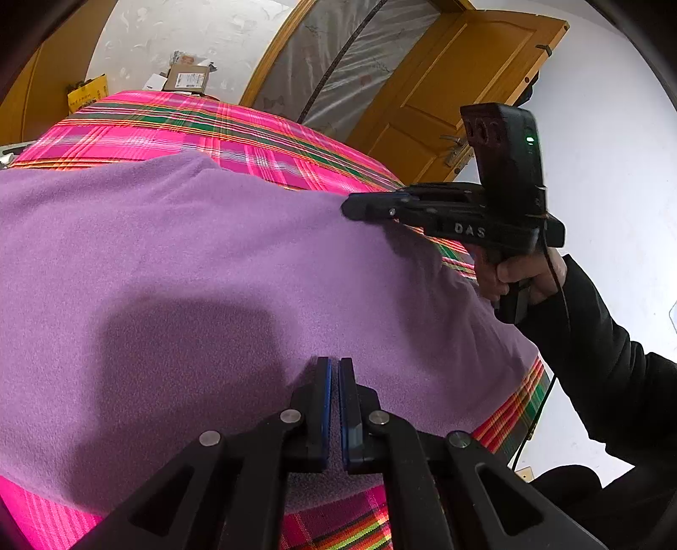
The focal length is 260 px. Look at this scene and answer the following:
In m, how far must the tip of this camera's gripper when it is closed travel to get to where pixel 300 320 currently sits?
0.031

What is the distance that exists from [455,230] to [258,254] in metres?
0.122

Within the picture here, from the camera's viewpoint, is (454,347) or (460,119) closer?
(454,347)

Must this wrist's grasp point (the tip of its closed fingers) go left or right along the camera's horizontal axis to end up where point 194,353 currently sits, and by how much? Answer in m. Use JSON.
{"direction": "left", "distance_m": 0.060}

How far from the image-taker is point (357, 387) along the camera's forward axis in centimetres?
9.8

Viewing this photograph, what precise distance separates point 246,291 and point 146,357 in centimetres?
6.3

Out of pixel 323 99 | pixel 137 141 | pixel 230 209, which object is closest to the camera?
pixel 230 209

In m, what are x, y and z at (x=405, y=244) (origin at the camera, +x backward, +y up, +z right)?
(-0.227, 0.048, 0.064)

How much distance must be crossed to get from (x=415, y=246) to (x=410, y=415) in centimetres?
15.5

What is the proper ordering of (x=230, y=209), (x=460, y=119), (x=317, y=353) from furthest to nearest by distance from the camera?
(x=460, y=119) → (x=230, y=209) → (x=317, y=353)

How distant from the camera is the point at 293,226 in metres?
0.178

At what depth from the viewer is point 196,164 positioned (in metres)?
0.155

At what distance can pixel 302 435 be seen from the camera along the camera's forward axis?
0.235 feet

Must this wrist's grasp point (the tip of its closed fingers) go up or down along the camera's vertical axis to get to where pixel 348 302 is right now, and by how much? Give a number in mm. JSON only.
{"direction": "up", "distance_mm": 31}

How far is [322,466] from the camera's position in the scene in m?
0.063

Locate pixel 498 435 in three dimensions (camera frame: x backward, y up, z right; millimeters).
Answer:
(-169, -120, 140)

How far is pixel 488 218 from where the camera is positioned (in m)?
0.134

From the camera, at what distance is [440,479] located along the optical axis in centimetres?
5.9

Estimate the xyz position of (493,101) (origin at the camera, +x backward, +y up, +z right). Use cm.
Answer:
(-67.8, 79.4, 63.8)

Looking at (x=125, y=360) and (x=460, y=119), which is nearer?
(x=125, y=360)

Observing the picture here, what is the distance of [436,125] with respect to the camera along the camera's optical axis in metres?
0.940

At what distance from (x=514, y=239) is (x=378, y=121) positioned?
1.617 m

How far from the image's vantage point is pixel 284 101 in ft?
4.158

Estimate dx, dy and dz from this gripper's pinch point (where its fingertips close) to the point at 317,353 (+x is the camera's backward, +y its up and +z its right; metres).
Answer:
(-0.001, 0.006, -0.009)

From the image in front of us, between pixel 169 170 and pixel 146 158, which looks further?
pixel 146 158

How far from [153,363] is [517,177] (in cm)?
22.2

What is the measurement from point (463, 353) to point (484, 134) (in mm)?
176
